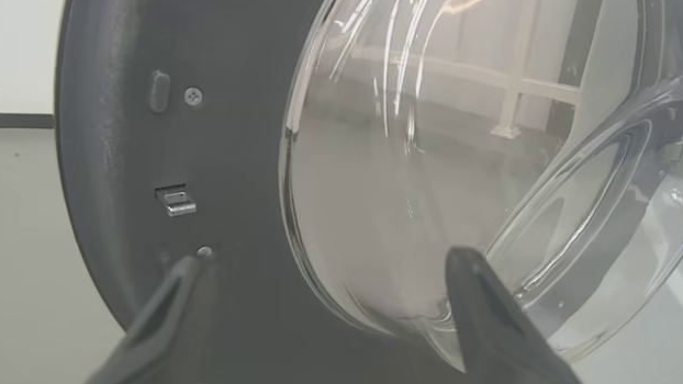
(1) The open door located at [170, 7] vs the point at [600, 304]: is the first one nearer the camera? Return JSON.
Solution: {"result": true}
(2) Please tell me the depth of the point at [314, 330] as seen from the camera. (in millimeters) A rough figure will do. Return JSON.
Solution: {"result_mm": 311}
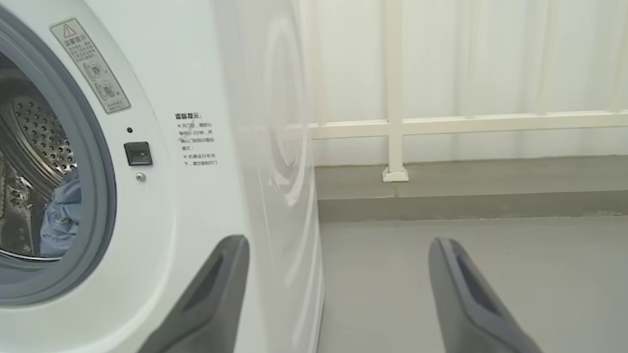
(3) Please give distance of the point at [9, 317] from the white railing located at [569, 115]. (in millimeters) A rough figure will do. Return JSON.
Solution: {"result_mm": 1332}
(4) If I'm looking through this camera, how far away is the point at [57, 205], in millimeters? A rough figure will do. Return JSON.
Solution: {"result_mm": 574}
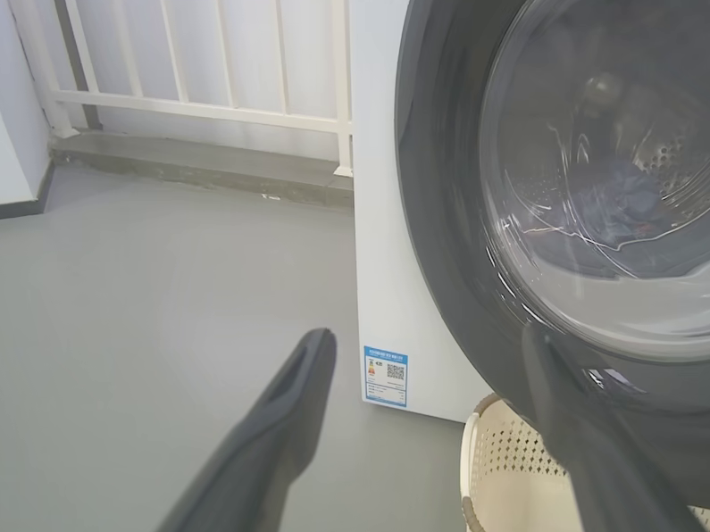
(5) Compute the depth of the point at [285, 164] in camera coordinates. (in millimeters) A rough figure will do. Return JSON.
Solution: {"result_mm": 1485}
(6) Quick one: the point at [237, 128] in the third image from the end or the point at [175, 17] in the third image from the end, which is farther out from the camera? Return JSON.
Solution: {"result": "point at [237, 128] in the third image from the end"}
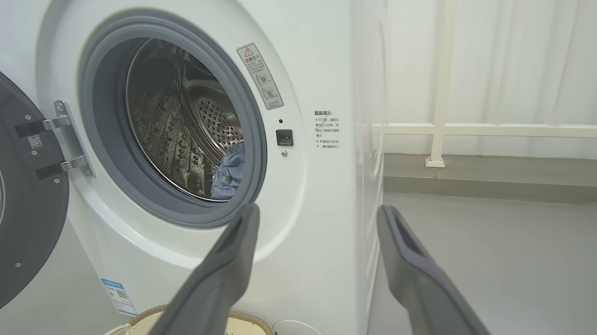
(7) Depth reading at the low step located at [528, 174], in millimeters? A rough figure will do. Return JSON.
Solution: {"result_mm": 1072}
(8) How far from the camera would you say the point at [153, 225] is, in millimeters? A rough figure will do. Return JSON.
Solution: {"result_mm": 562}
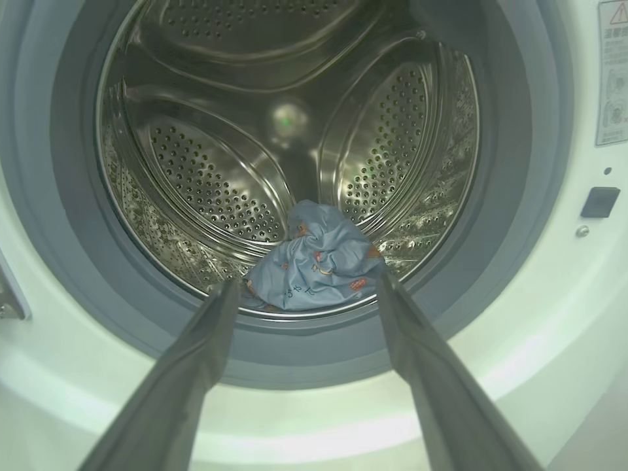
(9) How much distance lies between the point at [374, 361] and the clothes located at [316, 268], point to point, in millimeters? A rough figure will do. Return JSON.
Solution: {"result_mm": 109}
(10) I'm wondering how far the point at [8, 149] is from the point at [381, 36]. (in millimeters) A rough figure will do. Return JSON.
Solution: {"result_mm": 459}
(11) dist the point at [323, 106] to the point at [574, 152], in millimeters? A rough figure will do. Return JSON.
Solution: {"result_mm": 370}
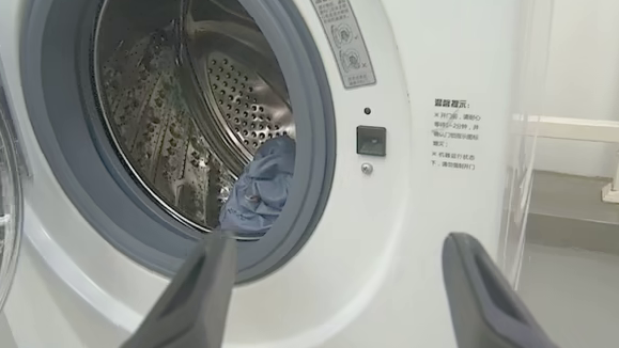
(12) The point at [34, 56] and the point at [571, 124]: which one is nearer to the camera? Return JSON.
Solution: {"result": "point at [34, 56]"}
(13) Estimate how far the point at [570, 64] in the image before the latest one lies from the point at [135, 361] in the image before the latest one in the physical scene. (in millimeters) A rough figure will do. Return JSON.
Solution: {"result_mm": 342}
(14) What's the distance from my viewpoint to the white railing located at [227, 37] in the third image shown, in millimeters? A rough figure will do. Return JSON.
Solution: {"result_mm": 1337}
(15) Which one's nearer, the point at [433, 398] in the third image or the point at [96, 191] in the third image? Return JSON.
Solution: {"result": "point at [433, 398] in the third image"}
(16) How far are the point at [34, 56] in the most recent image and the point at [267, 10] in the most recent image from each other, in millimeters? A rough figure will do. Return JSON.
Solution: {"result_mm": 261}
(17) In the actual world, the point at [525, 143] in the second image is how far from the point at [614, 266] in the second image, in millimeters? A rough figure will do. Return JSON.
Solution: {"result_mm": 508}
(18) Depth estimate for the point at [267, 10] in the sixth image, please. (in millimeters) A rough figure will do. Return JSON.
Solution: {"result_mm": 383}
